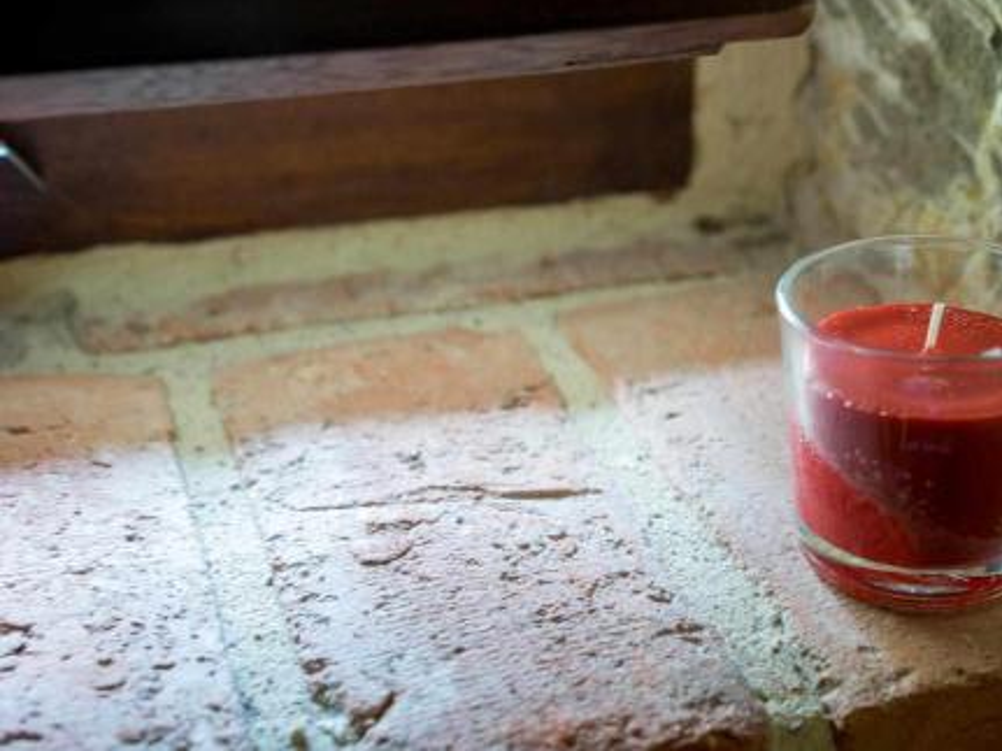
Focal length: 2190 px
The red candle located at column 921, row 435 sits 50.3 cm from the camera.
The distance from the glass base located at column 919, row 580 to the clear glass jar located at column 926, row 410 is 4.6 cm.
